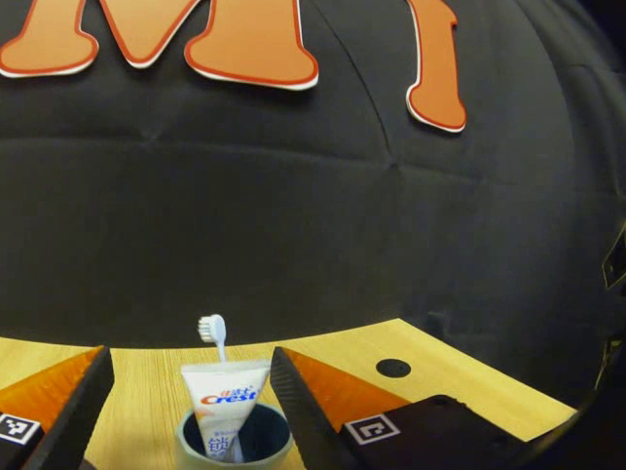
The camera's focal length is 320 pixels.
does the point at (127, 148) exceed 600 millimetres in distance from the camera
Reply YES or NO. NO
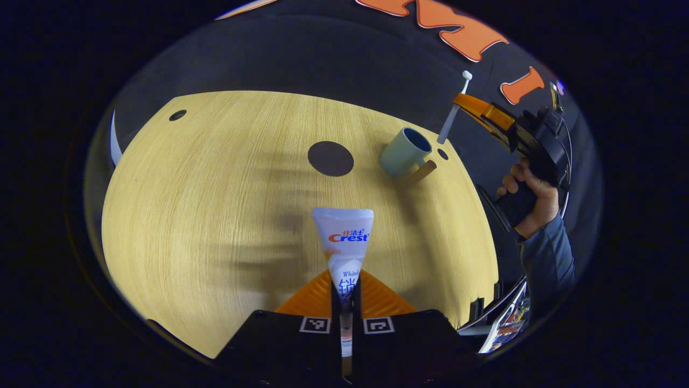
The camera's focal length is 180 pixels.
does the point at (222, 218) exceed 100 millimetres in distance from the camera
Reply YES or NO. YES
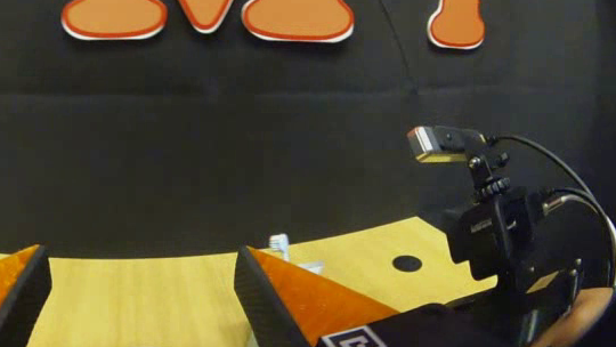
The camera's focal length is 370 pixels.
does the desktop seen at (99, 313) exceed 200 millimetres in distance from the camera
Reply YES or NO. YES
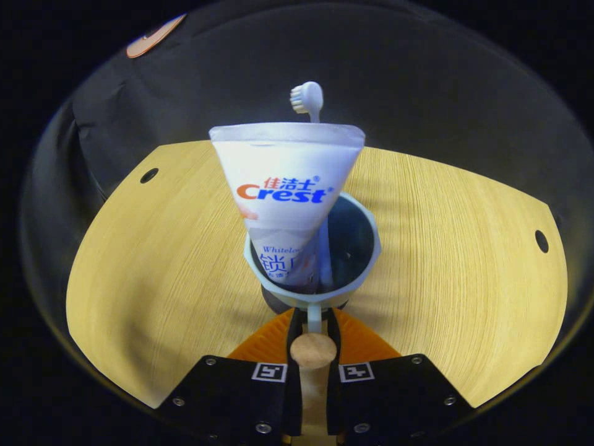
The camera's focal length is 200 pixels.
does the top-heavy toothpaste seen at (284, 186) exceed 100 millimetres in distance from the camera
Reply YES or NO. NO
